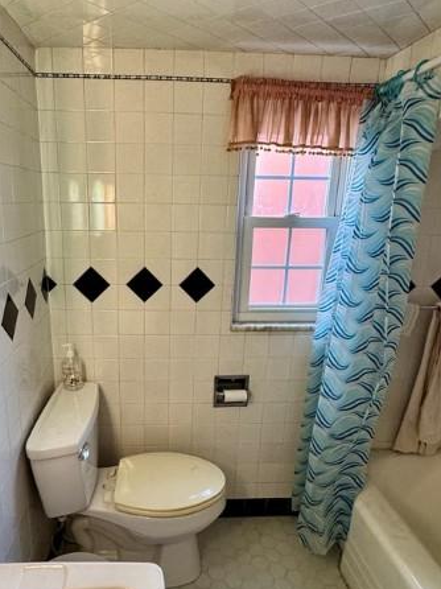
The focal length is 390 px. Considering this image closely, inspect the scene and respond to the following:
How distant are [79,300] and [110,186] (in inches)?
20.2

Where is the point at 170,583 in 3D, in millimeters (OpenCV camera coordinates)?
(-221, 1234, 1580)

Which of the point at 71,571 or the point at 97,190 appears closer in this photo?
the point at 71,571

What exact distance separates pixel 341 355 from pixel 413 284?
579mm

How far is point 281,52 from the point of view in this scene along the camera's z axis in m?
1.63

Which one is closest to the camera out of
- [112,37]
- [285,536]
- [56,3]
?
[56,3]

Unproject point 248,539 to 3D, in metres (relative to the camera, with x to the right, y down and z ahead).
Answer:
(0.12, 1.22, 1.90)

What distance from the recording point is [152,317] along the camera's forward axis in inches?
68.6

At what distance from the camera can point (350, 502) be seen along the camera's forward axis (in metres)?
1.74

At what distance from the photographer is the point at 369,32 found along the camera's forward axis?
4.76 ft

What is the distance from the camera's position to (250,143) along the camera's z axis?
5.27 feet

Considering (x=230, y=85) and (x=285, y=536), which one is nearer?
(x=230, y=85)

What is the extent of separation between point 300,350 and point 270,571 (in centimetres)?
101

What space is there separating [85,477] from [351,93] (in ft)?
5.95

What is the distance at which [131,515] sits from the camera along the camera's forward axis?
4.65ft

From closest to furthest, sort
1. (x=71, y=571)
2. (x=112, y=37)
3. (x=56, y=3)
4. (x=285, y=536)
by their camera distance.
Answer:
(x=71, y=571), (x=56, y=3), (x=112, y=37), (x=285, y=536)

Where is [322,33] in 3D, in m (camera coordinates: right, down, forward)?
(0.33, -0.90, 1.45)

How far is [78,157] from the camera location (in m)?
1.55

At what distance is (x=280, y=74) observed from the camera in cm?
165

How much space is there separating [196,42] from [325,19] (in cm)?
46

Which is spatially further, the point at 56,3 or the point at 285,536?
the point at 285,536

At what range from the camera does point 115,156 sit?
158cm

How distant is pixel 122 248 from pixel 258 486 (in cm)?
141
